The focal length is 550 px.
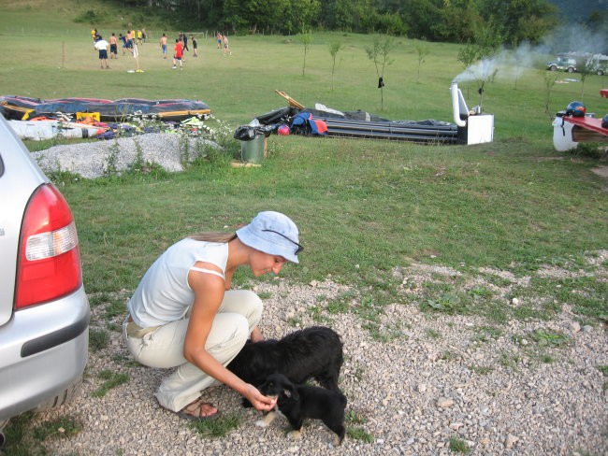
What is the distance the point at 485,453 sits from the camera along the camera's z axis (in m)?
2.96

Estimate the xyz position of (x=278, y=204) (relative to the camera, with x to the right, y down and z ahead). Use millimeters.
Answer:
(-338, -314, 7203)

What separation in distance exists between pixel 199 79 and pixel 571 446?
2689 cm

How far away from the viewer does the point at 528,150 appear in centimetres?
1143

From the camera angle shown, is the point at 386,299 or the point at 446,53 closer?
the point at 386,299

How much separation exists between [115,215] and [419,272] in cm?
363

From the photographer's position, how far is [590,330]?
430 cm

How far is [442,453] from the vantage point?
296 centimetres

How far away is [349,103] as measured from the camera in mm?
22953

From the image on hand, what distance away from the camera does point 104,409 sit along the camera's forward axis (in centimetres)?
313

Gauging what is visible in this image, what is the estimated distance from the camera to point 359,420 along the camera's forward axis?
10.5 feet

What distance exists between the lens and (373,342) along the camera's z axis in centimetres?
401

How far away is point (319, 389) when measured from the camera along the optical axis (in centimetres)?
301

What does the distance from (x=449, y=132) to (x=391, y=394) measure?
39.2 ft

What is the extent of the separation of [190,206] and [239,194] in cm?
109

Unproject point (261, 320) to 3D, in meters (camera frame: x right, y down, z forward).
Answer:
(-0.33, 0.72, 4.27)

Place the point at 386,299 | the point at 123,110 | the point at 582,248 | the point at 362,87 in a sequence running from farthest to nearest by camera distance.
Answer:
the point at 362,87, the point at 123,110, the point at 582,248, the point at 386,299

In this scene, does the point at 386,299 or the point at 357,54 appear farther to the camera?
the point at 357,54

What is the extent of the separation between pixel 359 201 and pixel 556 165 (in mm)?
4641

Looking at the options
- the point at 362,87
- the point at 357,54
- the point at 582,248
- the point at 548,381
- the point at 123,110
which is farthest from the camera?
the point at 357,54

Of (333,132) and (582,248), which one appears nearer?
(582,248)

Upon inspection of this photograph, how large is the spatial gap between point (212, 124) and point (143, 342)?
12.8 metres

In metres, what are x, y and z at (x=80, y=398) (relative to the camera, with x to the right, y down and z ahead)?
(-1.30, 1.00, 3.20)
